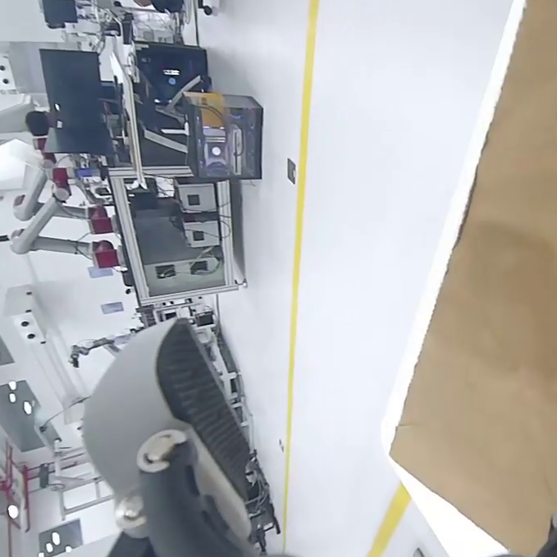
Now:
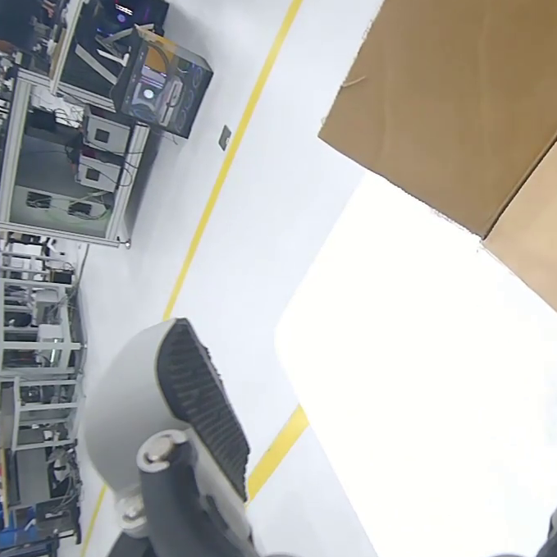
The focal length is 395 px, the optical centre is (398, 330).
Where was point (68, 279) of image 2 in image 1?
[210, 320]
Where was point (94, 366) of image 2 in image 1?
[251, 389]
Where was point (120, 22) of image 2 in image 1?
[173, 85]
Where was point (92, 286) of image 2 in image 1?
[229, 324]
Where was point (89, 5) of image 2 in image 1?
[141, 84]
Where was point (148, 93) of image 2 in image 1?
[216, 150]
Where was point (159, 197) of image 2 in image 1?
[256, 237]
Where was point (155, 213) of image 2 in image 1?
[257, 252]
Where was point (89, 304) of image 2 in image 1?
[231, 338]
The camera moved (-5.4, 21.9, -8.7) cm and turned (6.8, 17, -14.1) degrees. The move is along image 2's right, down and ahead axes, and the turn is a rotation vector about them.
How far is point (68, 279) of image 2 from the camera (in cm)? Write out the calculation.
Same point in image 1: (210, 320)
Lens distortion: too large to triangulate
Depth ≈ 429.0 cm
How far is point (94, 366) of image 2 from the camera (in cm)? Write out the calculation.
Same point in image 1: (251, 389)
Lens distortion: too large to triangulate
Depth ≈ 367.5 cm
